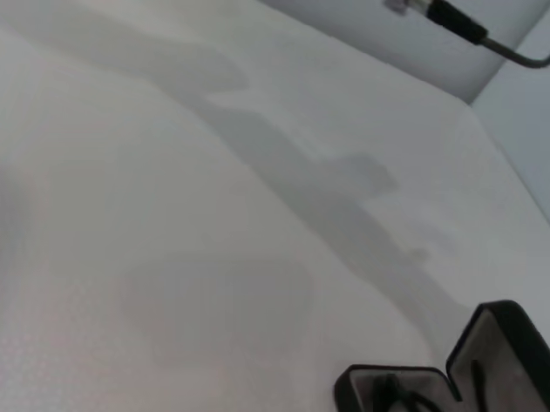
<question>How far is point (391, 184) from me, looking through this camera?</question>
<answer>0.447 m or so.</answer>
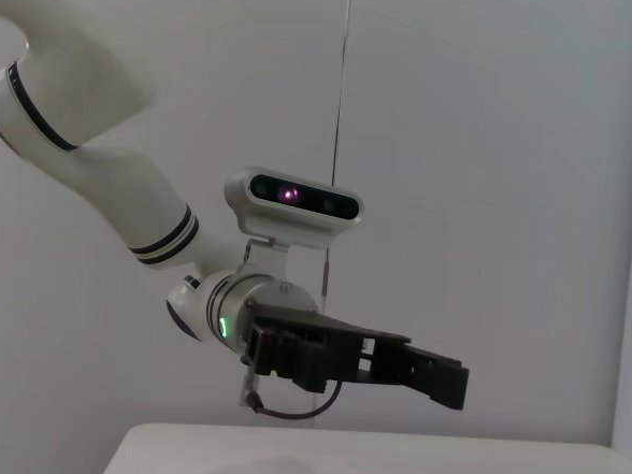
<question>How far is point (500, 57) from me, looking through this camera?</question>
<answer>0.720 m or so.</answer>
